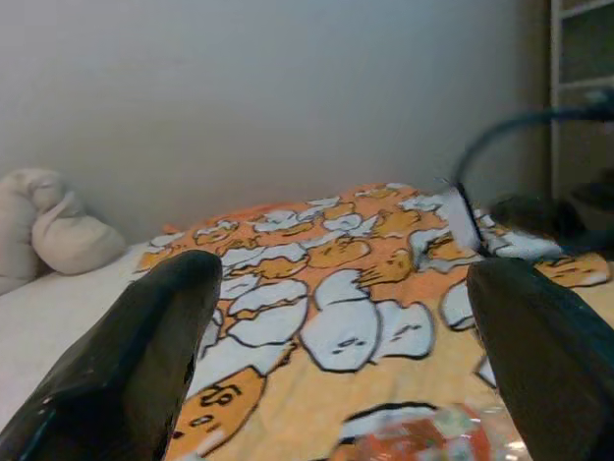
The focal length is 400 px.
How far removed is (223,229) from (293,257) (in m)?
0.380

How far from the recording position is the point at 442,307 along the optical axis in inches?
21.77

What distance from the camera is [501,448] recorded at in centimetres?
33.8

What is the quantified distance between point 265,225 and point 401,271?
1.797ft

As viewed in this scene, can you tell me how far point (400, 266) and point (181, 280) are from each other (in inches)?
25.65

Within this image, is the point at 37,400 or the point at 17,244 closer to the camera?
the point at 37,400

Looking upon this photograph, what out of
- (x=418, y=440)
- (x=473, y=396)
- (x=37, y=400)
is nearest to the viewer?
(x=37, y=400)

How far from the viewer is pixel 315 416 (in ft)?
1.360

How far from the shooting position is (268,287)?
0.752 metres

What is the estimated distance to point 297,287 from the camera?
0.723m

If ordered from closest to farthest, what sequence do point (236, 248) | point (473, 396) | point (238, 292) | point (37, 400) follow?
point (37, 400)
point (473, 396)
point (238, 292)
point (236, 248)

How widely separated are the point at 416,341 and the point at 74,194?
1.104 metres

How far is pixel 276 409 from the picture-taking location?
439 mm

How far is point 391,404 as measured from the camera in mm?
405

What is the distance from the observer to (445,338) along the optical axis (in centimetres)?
48.7

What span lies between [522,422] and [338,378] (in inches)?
15.94

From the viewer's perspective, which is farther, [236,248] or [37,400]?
[236,248]

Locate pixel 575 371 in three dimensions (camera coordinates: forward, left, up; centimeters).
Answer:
(6.2, -4.2, -2.2)

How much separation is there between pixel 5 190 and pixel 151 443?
50.67 inches

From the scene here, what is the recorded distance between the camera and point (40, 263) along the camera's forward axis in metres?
1.147

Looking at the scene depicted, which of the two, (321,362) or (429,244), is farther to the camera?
(429,244)

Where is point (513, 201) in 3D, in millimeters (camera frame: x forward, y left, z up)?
(271, -141, 20)

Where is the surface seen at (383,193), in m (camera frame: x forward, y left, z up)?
(1.220, -0.235, 0.114)
